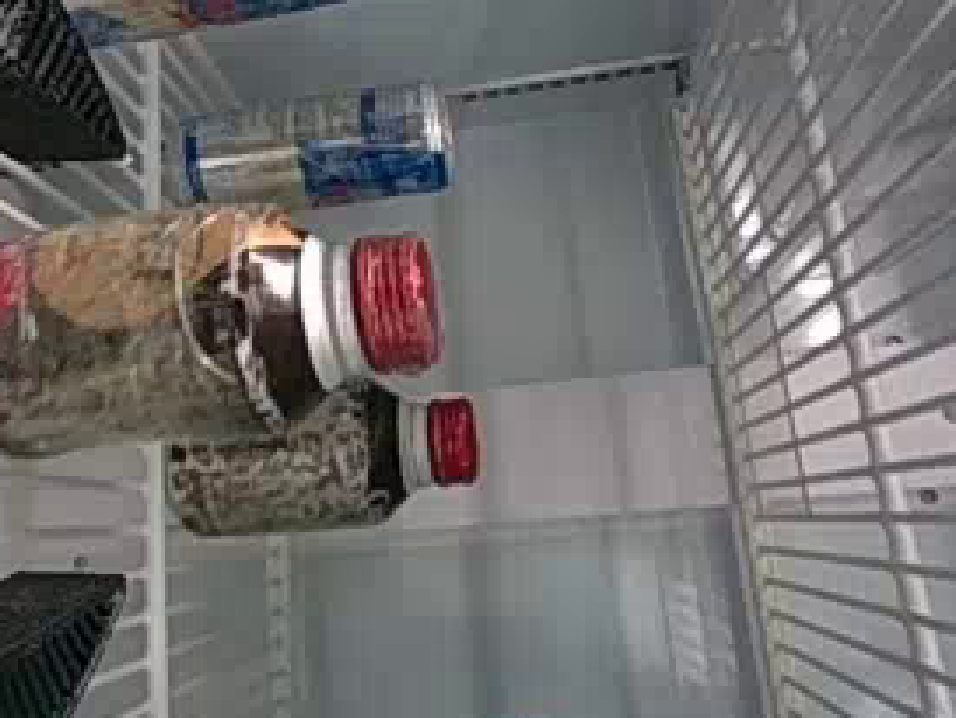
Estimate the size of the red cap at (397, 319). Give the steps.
Real size ≈ 3.5 cm
Opposite edges: (390, 240), (402, 373)
Size in pixels = √((402 - 390)² + (373 - 240)²) = 134 px
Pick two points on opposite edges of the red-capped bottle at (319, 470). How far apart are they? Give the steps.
Real size ≈ 12.9 cm
Opposite edges: (181, 515), (474, 421)
Size in pixels = √((474 - 181)² + (515 - 421)²) = 308 px
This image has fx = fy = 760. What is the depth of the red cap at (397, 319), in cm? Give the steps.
Distance = focal length × real size / size in pixels = 760 × 3.5 / 134 = 19.9 cm
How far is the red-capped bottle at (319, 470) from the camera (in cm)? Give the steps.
Distance = focal length × real size / size in pixels = 760 × 12.9 / 308 = 31.8 cm
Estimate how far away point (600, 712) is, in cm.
44.6
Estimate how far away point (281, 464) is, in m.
0.308
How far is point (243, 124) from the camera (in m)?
0.359
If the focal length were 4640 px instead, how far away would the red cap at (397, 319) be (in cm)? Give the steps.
Distance = focal length × real size / size in pixels = 4640 × 3.5 / 134 = 121.2 cm
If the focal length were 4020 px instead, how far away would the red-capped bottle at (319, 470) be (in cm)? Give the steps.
Distance = focal length × real size / size in pixels = 4020 × 12.9 / 308 = 168.4 cm
